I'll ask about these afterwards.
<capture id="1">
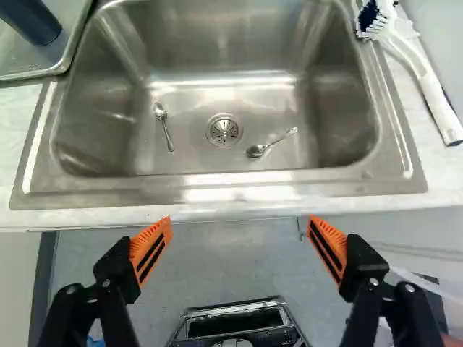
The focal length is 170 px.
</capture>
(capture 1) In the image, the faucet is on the left.
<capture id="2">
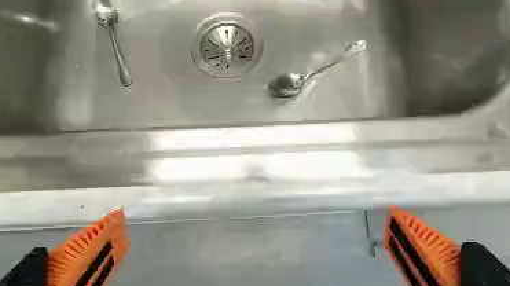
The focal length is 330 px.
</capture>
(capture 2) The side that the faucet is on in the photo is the left.
